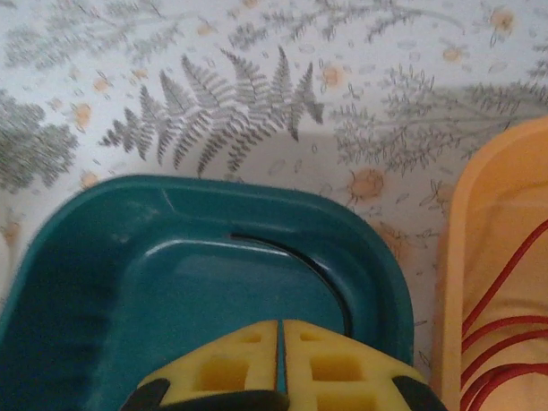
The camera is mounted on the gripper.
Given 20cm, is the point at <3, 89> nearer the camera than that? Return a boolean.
False
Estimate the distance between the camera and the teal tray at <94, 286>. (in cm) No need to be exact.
~19cm.
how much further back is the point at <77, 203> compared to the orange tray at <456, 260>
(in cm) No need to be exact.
~3cm.
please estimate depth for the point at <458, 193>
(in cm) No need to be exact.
~13cm.
